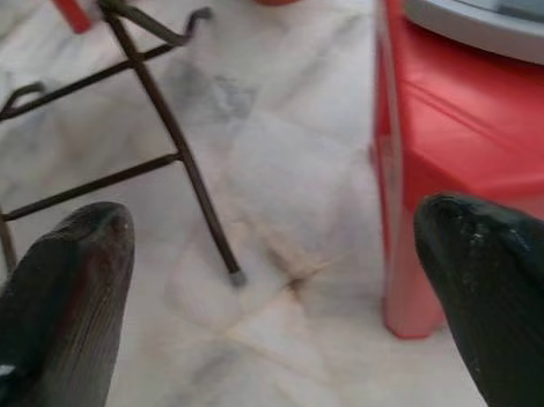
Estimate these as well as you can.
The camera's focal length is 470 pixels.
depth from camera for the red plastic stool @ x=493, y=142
29.0 centimetres

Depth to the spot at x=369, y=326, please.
70.6 centimetres

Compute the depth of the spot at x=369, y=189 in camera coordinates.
78.8 centimetres

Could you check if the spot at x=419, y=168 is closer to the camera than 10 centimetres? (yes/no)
no

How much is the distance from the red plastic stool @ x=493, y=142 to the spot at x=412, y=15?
9.8 centimetres

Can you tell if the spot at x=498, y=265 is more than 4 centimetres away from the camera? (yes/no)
yes

